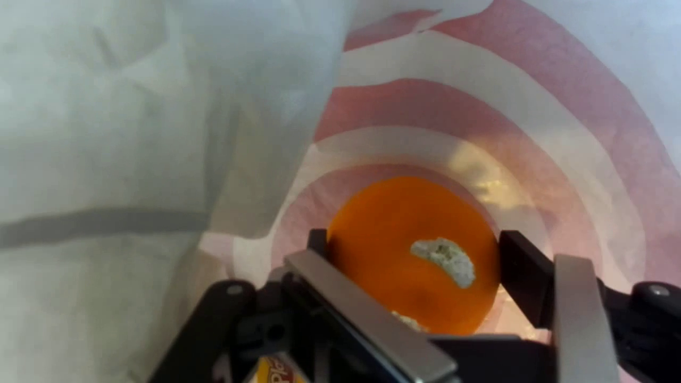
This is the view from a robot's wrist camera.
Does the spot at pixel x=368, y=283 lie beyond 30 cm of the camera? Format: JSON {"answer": false}
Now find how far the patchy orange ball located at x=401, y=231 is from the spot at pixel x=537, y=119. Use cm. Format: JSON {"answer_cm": 8.2}
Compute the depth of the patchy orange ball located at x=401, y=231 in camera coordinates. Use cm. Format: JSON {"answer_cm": 14.6}
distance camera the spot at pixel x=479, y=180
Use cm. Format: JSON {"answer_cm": 18.6}
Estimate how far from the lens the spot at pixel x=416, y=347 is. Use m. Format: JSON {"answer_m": 0.080}
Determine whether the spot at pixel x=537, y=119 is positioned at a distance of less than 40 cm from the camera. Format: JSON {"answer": true}
